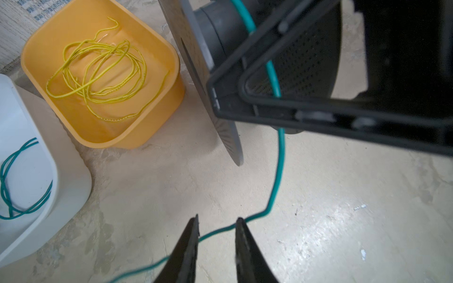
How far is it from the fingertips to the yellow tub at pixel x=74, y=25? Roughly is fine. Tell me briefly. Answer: Distance from the fingertips to the yellow tub: 39 cm.
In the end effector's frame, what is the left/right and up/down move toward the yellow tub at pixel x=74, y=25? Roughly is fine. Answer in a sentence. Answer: The gripper should go 25 cm to the left and 13 cm up.
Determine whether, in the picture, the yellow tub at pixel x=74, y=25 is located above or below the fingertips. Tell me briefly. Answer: The yellow tub at pixel x=74, y=25 appears above the fingertips in the picture.
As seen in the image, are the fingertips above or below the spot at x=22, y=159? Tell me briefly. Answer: The fingertips appear below the spot at x=22, y=159 in the image.
